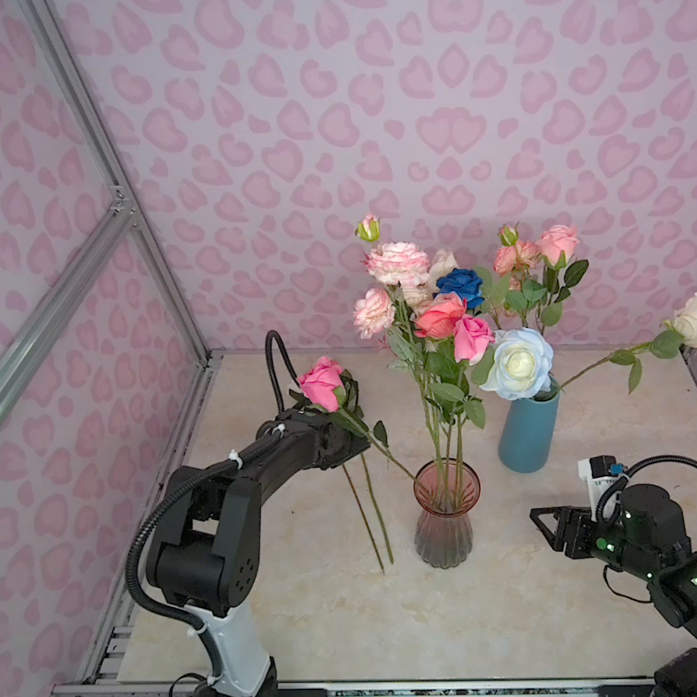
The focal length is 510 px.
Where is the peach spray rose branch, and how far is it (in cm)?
(420, 294), 71.5 cm
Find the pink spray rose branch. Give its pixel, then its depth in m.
(537, 288), 0.787 m
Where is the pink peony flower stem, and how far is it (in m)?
(394, 268), 0.606 m
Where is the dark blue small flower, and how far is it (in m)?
(465, 283), 0.687 m
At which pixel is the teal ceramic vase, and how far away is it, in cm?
(527, 437), 98.8 cm
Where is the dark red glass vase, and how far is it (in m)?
(446, 489), 0.798 m
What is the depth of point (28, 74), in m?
0.73
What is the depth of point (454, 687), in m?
0.78
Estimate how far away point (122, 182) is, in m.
0.92
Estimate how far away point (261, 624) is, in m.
0.84
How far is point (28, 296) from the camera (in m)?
0.74
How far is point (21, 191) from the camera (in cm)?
72.7
